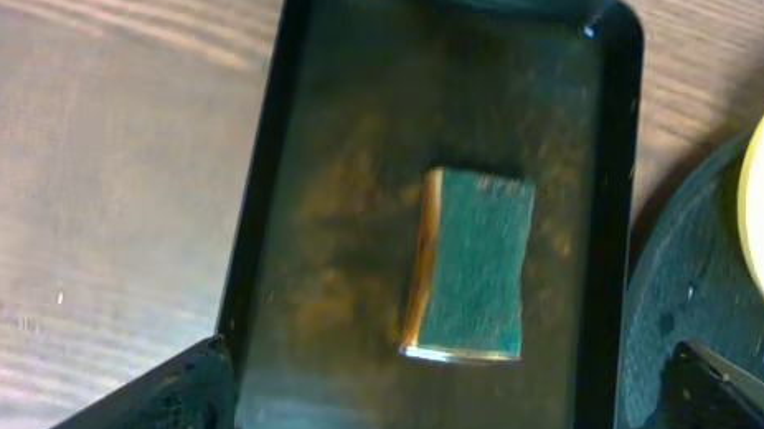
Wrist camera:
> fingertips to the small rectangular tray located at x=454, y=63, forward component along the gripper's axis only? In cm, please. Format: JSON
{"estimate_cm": 23.4}
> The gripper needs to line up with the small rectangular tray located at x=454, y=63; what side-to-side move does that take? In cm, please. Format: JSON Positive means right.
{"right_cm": 0.3}
